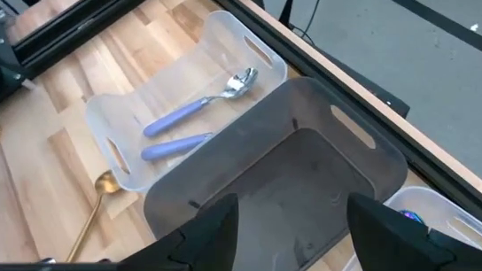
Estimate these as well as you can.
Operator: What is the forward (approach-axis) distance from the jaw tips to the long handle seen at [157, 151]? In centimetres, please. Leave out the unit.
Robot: 23.5
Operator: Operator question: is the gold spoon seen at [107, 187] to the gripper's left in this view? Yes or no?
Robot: yes
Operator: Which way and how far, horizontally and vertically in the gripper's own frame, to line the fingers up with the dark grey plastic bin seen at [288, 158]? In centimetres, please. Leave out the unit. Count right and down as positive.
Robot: [1.0, 6.5]
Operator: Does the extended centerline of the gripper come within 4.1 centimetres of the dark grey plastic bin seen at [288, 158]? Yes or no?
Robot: no
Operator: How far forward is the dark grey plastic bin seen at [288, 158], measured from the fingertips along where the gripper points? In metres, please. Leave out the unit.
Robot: 0.209
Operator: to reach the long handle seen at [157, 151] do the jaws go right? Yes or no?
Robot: no
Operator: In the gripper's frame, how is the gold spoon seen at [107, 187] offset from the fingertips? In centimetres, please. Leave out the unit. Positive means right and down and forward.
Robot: [-21.2, 10.8, 22.1]
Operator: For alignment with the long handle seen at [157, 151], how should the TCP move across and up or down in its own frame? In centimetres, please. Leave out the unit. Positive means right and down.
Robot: [-14.9, 6.7]
